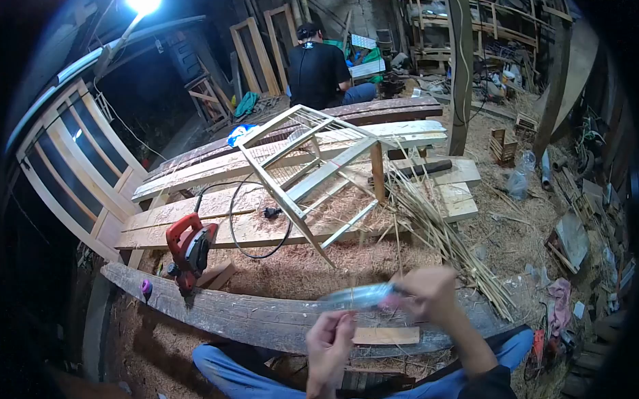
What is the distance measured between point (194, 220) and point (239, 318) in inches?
13.68

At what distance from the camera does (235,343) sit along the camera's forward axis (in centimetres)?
51.2

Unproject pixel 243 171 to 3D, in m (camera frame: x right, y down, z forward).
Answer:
(-0.347, -0.127, 0.903)

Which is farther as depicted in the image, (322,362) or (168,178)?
(168,178)

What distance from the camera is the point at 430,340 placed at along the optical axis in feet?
1.009

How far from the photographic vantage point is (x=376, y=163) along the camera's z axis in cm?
44.8

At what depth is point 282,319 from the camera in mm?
422

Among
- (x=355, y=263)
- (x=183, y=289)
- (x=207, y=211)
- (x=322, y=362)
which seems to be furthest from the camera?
(x=355, y=263)

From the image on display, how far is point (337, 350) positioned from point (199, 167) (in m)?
1.061

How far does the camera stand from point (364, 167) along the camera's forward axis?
2.171 feet

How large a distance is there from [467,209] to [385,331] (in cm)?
39.2

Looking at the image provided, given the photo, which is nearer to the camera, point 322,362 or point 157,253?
point 322,362

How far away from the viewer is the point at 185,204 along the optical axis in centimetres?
82.0

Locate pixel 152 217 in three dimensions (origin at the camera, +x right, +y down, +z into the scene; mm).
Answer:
(-909, 90, 872)

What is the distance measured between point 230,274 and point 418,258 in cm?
94.3

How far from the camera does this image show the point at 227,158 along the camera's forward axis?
0.948 metres

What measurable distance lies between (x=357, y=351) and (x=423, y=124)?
2.651 ft

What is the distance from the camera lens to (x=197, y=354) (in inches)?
15.36

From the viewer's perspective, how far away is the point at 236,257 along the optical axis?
1032 millimetres

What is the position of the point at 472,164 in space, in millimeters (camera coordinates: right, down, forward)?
(517, -123, 563)

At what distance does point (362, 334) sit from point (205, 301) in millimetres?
444

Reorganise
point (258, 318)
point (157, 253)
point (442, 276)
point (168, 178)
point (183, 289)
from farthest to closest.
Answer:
1. point (157, 253)
2. point (168, 178)
3. point (183, 289)
4. point (258, 318)
5. point (442, 276)

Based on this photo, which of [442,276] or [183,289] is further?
[183,289]
